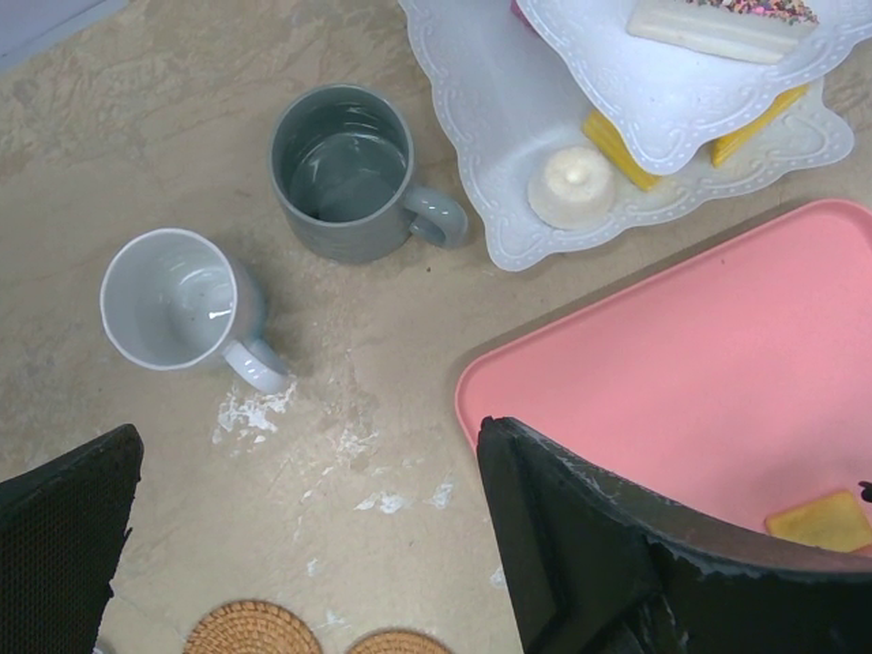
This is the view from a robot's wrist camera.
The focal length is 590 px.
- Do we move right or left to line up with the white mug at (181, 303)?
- Left.
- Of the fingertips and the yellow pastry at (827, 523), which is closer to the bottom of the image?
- The yellow pastry at (827, 523).
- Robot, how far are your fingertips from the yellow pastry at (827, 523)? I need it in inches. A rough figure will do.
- 16 in.
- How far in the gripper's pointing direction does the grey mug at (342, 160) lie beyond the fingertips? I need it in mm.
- 291 mm.
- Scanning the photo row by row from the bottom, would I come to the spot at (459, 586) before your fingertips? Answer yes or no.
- Yes.
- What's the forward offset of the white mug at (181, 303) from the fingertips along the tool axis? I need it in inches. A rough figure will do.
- 9 in.
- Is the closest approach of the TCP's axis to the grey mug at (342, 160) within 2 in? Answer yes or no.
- No.
